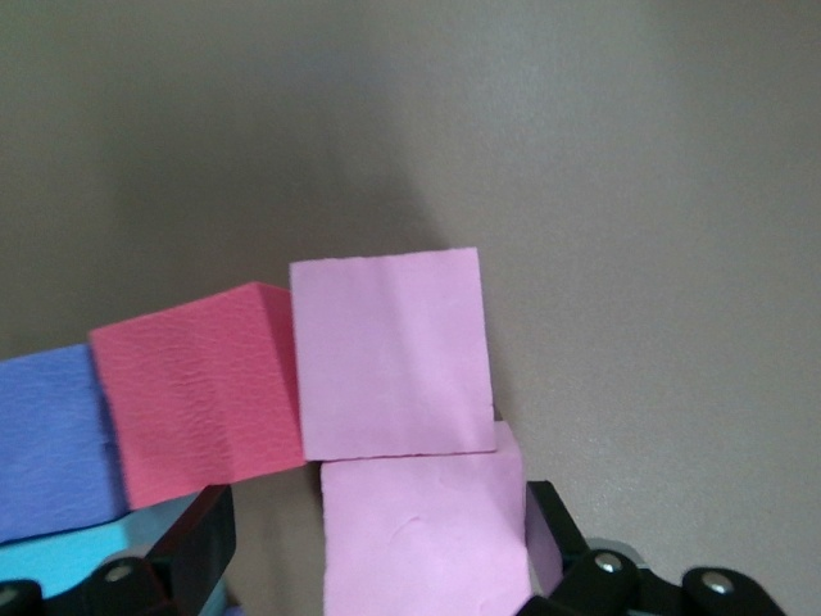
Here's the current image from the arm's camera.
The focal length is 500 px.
Turn the image upside down: which of the pink block located at (198, 375) or the pink matte foam cube located at (426, 529) would now appear higher? Answer in JSON. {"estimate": "the pink matte foam cube"}
After a 180-degree roll of the camera about its lens axis, is the pink matte foam cube located at (426, 529) pictured to the right or left of the pink block located at (198, 375)? Answer in JSON. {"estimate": "left"}
Which sideways nudge to the pink block located at (198, 375) is the risky one with the pink matte foam cube located at (426, 529) nearby, left or right from the camera's view? Answer in JSON. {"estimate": "right"}
